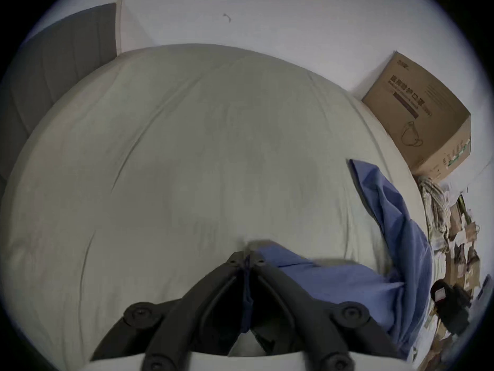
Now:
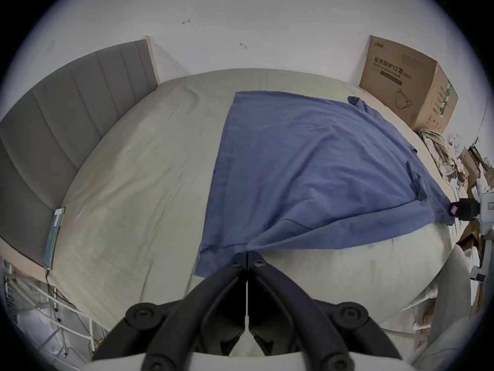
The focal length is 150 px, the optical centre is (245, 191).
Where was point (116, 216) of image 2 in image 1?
out of view
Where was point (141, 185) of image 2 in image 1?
out of view
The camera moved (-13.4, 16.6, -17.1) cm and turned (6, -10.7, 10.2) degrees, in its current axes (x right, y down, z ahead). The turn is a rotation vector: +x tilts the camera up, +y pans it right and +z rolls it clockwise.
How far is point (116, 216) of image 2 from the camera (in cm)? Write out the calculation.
In image 1: out of view, so can't triangulate
Depth by eye: about 19.3 cm
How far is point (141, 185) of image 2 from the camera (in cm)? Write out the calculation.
In image 1: out of view, so can't triangulate
Depth by eye: about 22.9 cm
